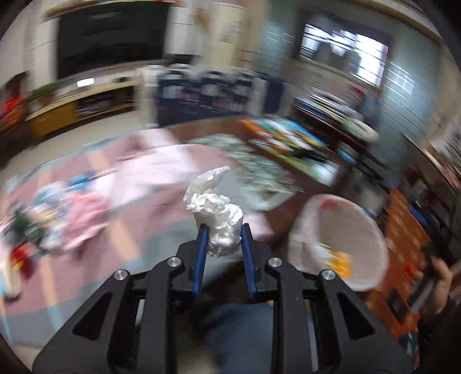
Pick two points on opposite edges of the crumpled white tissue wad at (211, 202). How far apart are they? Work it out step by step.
Actual span ~ 6.1 cm
Edge pixels: (203, 173), (227, 255)
Span in the image = sqrt((227 - 203)**2 + (255 - 173)**2) = 85 px
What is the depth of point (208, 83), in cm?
142.2
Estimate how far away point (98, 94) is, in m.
1.499
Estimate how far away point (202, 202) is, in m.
0.118
